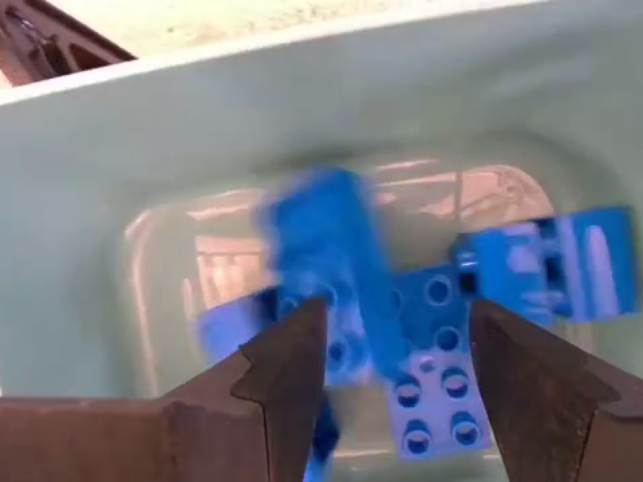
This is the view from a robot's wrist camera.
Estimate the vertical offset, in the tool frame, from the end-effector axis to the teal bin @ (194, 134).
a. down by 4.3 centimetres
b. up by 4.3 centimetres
b.
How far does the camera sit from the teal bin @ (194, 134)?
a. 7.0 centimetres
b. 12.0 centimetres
b.
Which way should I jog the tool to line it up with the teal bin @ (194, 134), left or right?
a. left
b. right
a.
